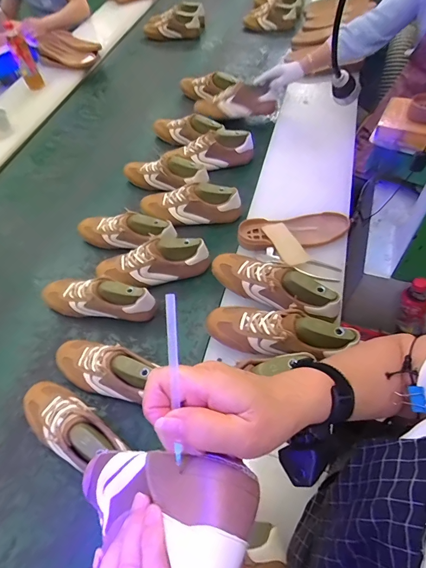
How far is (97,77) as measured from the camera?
1.599m

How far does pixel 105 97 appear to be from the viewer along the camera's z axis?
4.890 ft

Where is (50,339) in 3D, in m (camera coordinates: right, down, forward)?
(-0.372, 0.126, 0.801)

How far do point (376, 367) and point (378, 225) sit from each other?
28.77 inches

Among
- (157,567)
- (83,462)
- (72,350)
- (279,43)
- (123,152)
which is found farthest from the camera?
(279,43)

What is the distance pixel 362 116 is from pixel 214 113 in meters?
0.956

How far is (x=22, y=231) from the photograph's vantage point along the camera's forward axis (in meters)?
1.066

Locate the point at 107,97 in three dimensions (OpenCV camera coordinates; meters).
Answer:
(-0.451, -0.795, 1.496)

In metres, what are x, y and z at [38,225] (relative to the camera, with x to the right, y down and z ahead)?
(-0.545, -0.183, 1.095)

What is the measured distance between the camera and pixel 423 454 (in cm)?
25.7

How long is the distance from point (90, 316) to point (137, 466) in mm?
596

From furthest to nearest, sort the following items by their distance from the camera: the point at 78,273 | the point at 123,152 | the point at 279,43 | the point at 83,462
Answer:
the point at 279,43
the point at 123,152
the point at 78,273
the point at 83,462

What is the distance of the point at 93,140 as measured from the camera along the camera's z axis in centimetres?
128.3

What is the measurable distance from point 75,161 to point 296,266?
89.7cm

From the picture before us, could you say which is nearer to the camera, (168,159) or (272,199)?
(168,159)

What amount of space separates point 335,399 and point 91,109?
1.502 meters

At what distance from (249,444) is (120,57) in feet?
6.406

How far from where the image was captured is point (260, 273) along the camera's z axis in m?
0.703

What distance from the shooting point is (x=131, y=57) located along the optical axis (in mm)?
1711

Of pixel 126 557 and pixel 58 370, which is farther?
pixel 58 370

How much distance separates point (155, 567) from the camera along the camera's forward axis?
210 mm

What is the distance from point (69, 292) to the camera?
31.82 inches

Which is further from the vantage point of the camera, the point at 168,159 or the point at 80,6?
the point at 80,6
